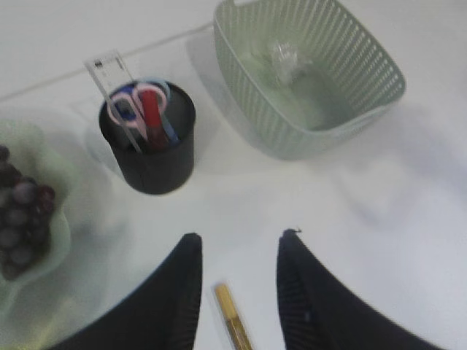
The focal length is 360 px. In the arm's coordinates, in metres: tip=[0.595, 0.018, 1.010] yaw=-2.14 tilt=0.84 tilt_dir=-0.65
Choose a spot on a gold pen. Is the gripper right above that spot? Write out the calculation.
Gold pen: pixel (231, 326)
Spot straight below the gripper: (212, 314)
Error right in the image: about 0.017 m
Error up in the image: about -0.010 m
Image right, in the arm's axes = (cos(yaw), sin(yaw)) = (cos(-2.14), sin(-2.14)) = (-0.539, -0.842)
Image up, in the arm's axes = (-sin(yaw), cos(yaw)) = (0.842, -0.539)
Move = error right * image right + error up * image up = 0.017 * (-0.539, -0.842) + (-0.010) * (0.842, -0.539) = (-0.018, -0.009) m
Target = tip + move = (0.595, 0.018) + (-0.018, -0.009) = (0.577, 0.009) m
Distance to move = sqrt((-0.018)^2 + (-0.009)^2) = 0.02012 m
Lined up (within 0.02 m)? 0.02012 >= 0.02, so no
